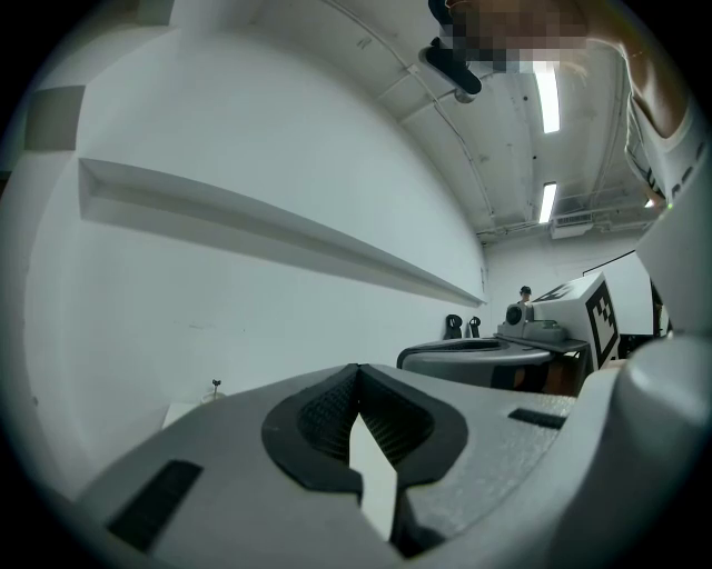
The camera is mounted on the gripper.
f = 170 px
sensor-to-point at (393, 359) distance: 1167 millimetres
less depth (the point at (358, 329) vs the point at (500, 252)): The point at (358, 329)
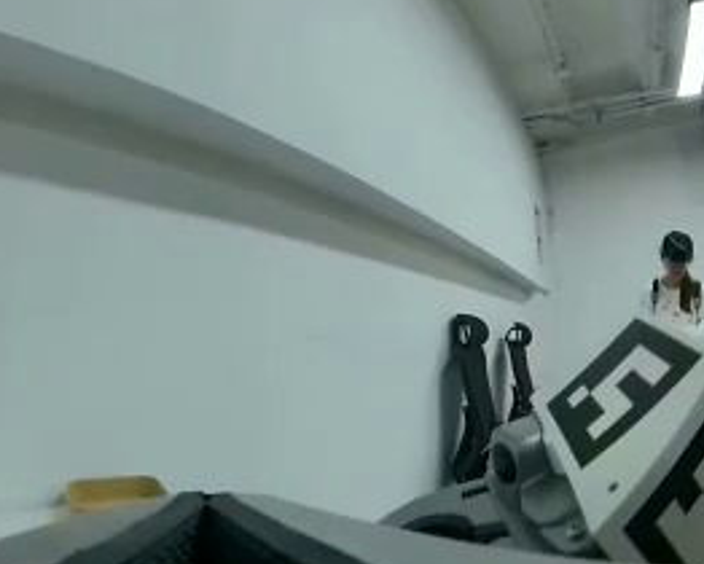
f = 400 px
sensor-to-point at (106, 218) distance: 672 millimetres
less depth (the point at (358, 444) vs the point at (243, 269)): The point at (243, 269)
